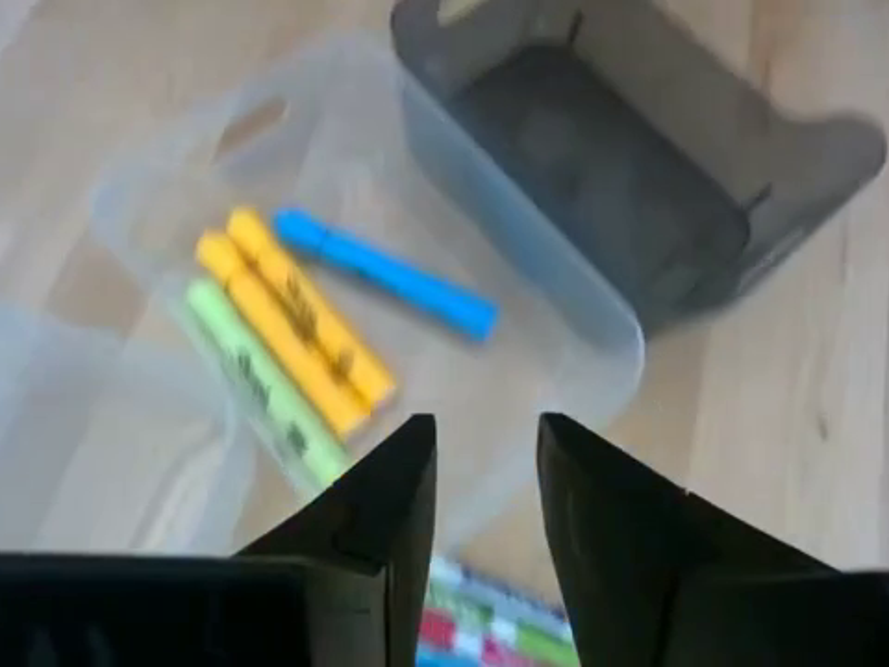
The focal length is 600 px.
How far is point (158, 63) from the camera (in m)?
0.349
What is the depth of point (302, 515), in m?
0.067
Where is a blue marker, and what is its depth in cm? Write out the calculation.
Pixel: (386, 273)
Edge pixels: (277, 217), (494, 326)
Span in pixels = sqrt((494 - 277)^2 + (326 - 217)^2) = 243 px
Physical span ≈ 12.1 cm
Depth = focal length * physical span / span in pixels = 600 * 12.1 / 243 = 29.9 cm
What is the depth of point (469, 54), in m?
0.331
